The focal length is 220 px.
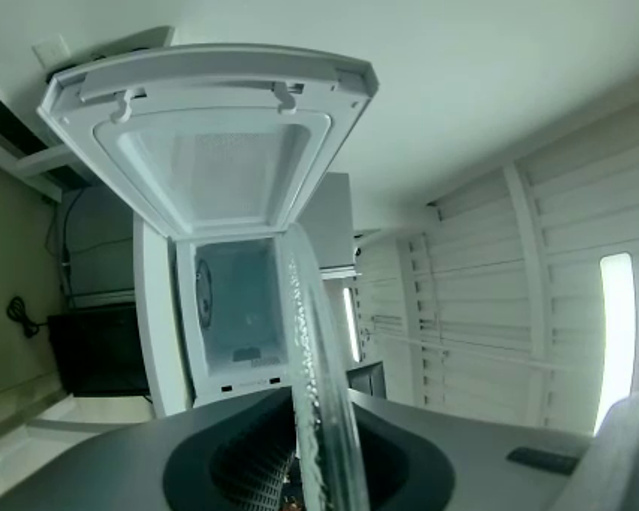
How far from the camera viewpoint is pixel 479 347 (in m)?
1.97

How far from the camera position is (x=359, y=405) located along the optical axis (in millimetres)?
80

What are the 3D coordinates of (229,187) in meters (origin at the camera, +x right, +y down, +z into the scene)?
(-0.118, -0.093, 0.284)

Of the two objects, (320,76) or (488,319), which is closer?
(320,76)

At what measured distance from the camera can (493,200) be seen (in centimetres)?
181.8

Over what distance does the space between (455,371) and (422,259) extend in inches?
55.75

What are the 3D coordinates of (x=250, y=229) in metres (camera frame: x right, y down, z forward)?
(-0.136, -0.054, 0.435)

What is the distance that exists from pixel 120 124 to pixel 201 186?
13.9 centimetres

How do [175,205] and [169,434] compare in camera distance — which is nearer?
[169,434]

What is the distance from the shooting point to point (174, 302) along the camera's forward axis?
1.326 ft

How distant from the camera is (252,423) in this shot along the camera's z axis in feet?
0.22

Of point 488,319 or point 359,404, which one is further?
point 488,319

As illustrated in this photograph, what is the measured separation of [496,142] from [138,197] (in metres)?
1.78

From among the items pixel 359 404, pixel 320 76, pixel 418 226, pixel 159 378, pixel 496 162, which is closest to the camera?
pixel 359 404

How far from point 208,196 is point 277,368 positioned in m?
0.37

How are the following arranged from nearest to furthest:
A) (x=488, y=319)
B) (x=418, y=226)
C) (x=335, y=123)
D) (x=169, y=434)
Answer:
(x=169, y=434), (x=335, y=123), (x=488, y=319), (x=418, y=226)

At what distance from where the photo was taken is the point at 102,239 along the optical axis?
2.388ft

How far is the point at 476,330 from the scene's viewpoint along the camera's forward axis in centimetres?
201.9

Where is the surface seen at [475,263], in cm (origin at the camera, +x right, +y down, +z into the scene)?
(156.7, 5.4, 205.3)

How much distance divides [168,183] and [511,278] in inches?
94.60

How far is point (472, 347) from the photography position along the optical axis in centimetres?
205.0

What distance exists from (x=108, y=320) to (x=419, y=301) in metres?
3.06

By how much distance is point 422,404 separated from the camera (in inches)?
104.91
